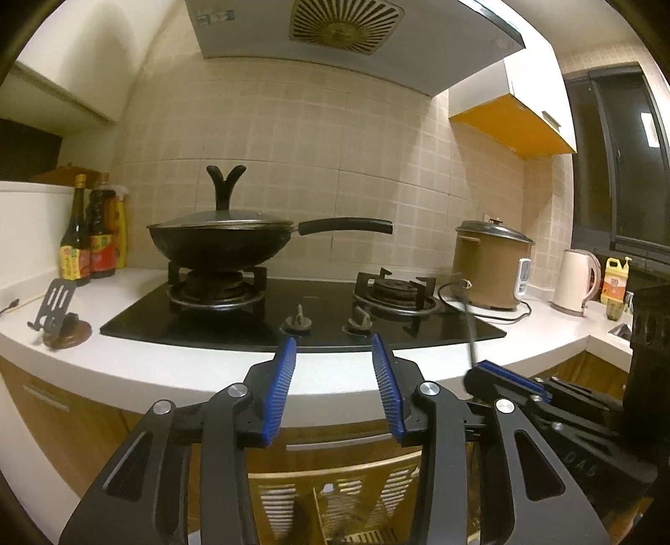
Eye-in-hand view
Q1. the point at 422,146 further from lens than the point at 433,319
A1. yes

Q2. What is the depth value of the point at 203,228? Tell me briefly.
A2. 35.3 cm, roughly.

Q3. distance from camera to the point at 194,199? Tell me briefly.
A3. Approximately 68.8 cm.

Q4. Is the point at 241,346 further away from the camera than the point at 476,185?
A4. no

